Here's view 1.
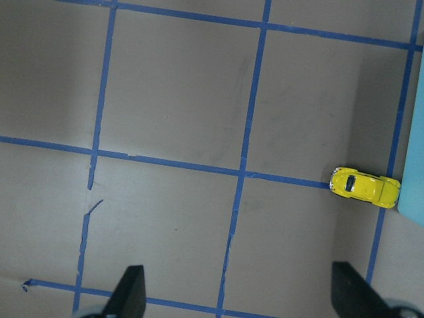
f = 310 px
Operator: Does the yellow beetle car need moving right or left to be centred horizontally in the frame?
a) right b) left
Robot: b
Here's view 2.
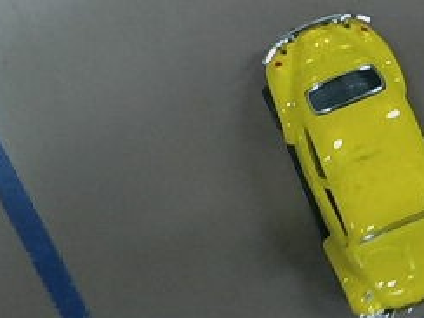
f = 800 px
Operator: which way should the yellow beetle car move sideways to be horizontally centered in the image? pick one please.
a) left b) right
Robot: a
